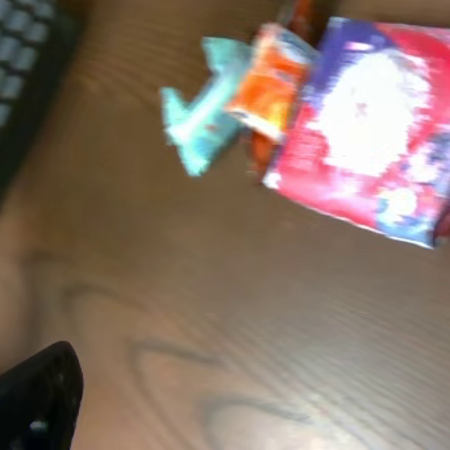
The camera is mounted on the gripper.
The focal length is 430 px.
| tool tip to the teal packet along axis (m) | 0.276 |
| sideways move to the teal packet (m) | left: 0.070 |
